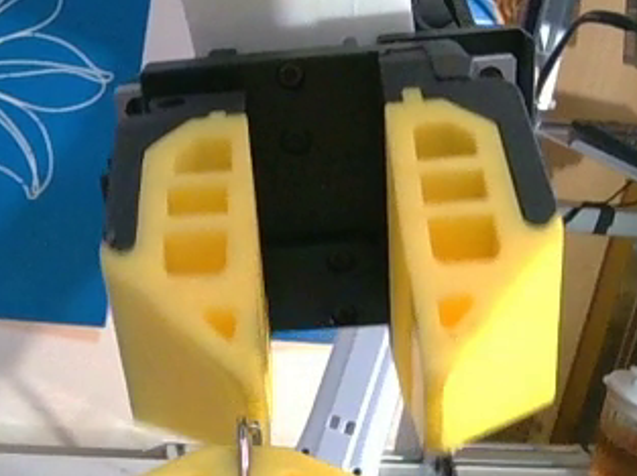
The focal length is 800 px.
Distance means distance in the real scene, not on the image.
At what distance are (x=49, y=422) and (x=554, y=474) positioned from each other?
1.825 ft

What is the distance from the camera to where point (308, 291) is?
0.616 feet

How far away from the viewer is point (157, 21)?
693mm

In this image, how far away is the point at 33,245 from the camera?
2.382ft

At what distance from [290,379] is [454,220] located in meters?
0.733

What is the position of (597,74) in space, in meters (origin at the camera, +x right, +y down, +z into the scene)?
(0.351, -0.209, 1.043)

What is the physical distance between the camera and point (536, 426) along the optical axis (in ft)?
3.958

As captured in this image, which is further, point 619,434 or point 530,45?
point 619,434

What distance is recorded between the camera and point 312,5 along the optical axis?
176 mm

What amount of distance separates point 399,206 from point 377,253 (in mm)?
52

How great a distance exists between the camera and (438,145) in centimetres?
15.0

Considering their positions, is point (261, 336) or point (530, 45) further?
point (530, 45)

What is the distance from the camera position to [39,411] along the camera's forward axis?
30.68 inches

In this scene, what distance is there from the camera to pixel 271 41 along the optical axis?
181mm

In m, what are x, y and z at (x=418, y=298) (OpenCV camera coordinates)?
(0.014, 0.009, 0.122)

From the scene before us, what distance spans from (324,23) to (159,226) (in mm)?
72

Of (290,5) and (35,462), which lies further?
(35,462)

